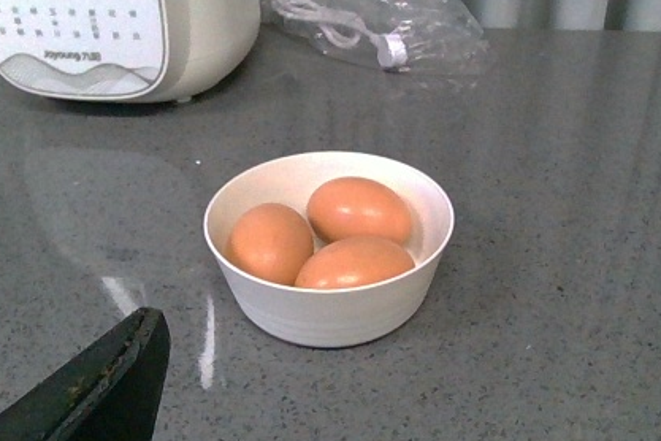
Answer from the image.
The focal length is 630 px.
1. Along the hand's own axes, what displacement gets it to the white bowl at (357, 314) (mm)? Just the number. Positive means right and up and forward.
[-10, -111, 127]
